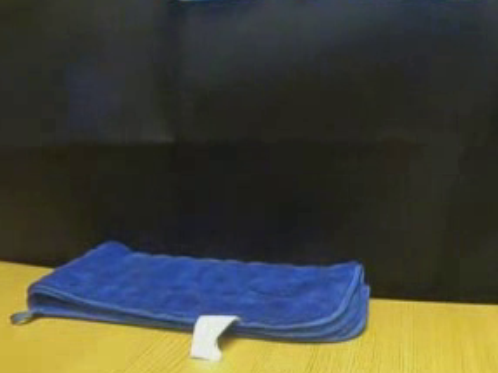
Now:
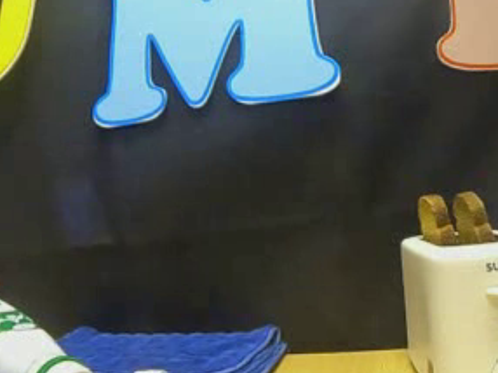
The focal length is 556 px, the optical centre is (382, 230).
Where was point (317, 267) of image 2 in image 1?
[420, 197]
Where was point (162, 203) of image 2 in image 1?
[241, 99]
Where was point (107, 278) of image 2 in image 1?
[150, 182]
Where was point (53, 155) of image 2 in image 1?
[103, 27]
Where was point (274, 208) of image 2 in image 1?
[384, 123]
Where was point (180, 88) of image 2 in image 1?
out of view
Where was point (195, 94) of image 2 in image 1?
out of view
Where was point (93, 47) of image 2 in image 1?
out of view
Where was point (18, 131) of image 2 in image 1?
out of view
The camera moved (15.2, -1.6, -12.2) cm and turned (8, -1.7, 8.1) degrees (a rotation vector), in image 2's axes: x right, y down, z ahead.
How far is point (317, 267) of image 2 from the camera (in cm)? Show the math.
Match in image 1: (420, 197)
Lens distortion: too large to triangulate
Depth by eye: about 74.2 cm
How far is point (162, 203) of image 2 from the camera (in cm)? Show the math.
Match in image 1: (241, 99)
Lens distortion: too large to triangulate
Depth by eye: about 73.9 cm
